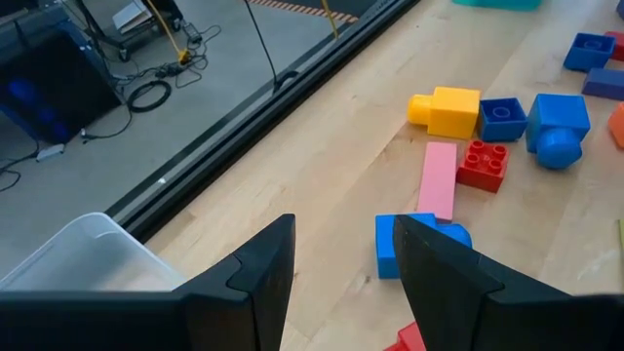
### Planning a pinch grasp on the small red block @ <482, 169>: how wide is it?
0.031 m

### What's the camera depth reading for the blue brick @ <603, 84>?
0.278 m

